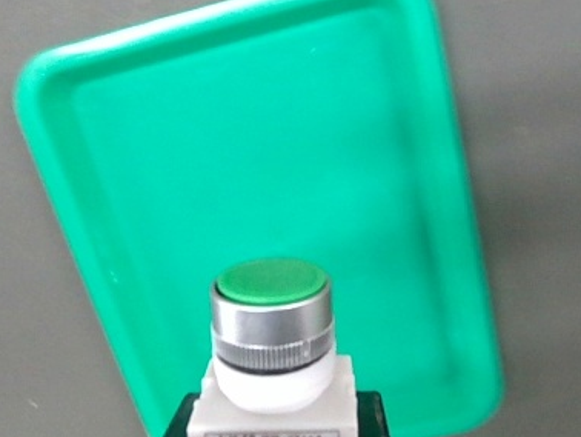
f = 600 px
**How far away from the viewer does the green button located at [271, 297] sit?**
130 mm

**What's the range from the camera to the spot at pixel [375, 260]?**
425 mm

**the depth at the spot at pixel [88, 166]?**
411 mm

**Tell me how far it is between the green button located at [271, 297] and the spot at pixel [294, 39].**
282 mm

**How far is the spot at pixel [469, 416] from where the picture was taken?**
435 mm

